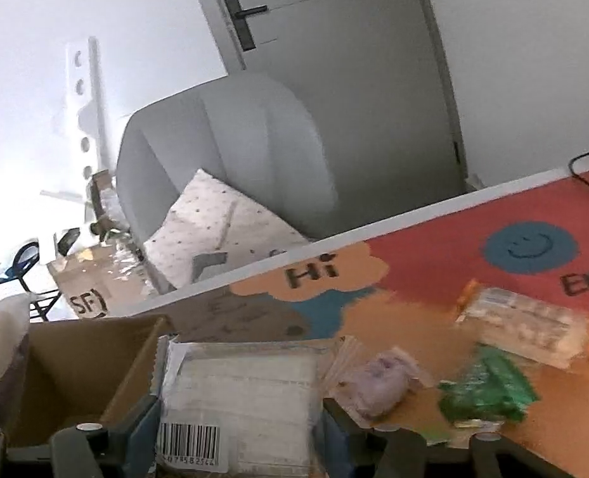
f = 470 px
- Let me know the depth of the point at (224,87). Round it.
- Depth: 42 in.
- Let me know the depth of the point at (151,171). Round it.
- Depth: 41 in.
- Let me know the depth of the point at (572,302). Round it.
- Depth: 13 in.
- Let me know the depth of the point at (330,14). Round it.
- Depth: 68 in.
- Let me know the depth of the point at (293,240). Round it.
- Depth: 41 in.
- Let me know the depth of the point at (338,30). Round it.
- Depth: 70 in.
